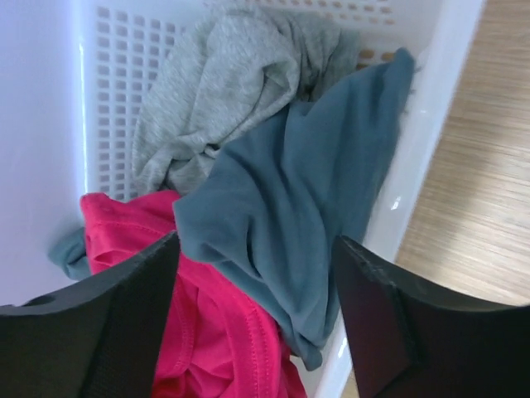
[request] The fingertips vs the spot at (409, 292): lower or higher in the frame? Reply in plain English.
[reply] In the frame, the fingertips appear higher than the spot at (409, 292).
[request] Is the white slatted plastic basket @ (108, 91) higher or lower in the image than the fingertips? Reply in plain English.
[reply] In the image, the white slatted plastic basket @ (108, 91) appears higher than the fingertips.
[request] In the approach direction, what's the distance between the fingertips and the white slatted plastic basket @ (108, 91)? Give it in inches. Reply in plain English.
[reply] About 6.4 inches along the axis.
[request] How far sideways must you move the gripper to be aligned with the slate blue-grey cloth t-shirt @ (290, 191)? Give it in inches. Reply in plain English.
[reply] Roughly 0.7 inches right.
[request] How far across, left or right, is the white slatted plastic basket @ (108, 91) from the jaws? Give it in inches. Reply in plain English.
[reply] 5.0 inches left or so.
